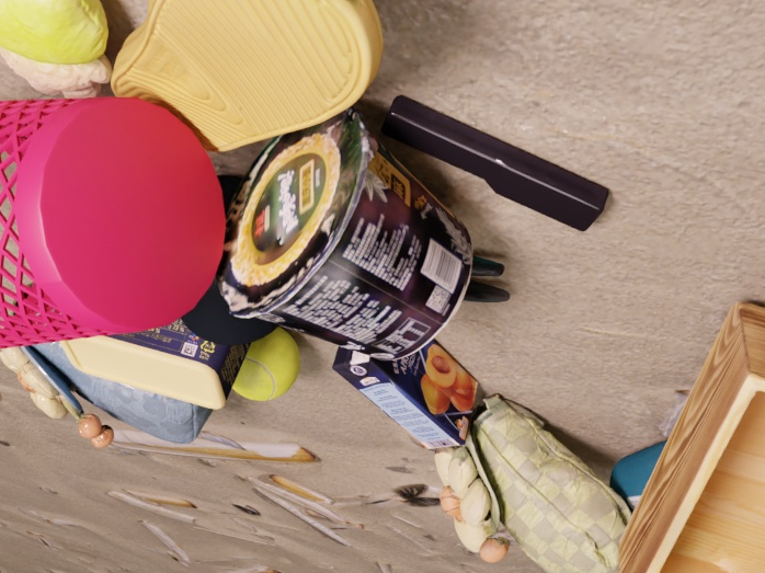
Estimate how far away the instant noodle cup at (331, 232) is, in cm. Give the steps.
Endpoints: (225, 242), (472, 244)
Real size ≈ 14.9 cm
Apparent size = √((472 − 225)² + (244 − 242)²) = 247 px
Focal length ≈ 1010 px
Depth = focal length × real size ÷ apparent size = 1010 × 14.9 ÷ 247 = 60.9 cm
